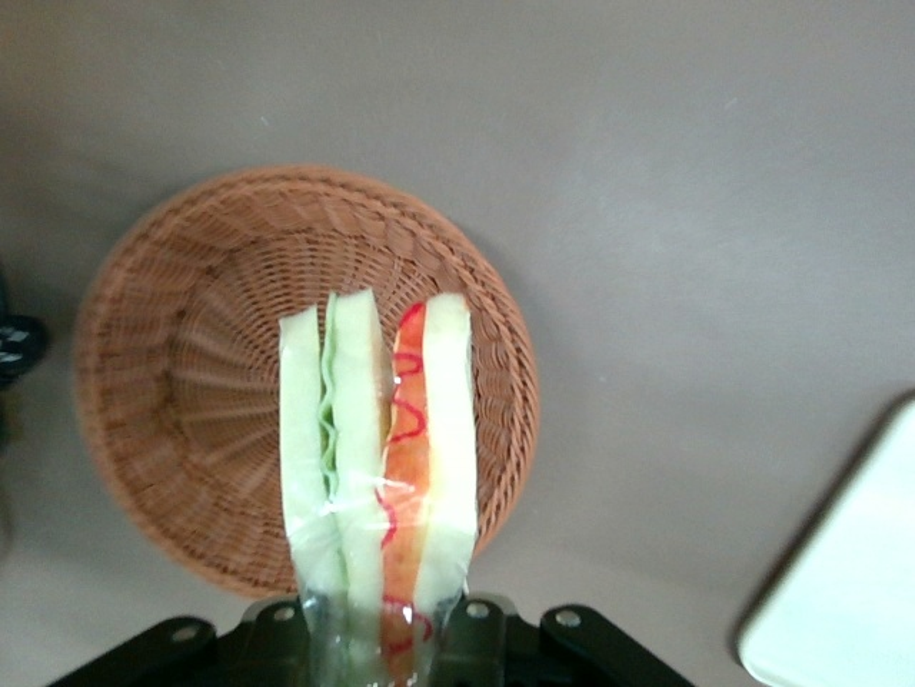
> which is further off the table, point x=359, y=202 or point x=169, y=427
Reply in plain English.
It's point x=359, y=202.
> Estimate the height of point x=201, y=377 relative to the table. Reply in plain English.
Its height is 1.6 centimeters.
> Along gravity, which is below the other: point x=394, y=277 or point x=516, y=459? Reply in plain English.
Point x=394, y=277 is lower.
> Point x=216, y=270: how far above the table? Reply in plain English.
It's 1.6 centimeters up.
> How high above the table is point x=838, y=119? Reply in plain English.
It's 0.0 centimeters up.
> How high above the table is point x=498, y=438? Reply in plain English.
It's 3.9 centimeters up.
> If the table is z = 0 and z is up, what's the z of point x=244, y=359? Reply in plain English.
Its height is 1.6 centimeters.
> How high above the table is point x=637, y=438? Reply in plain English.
It's 0.0 centimeters up.
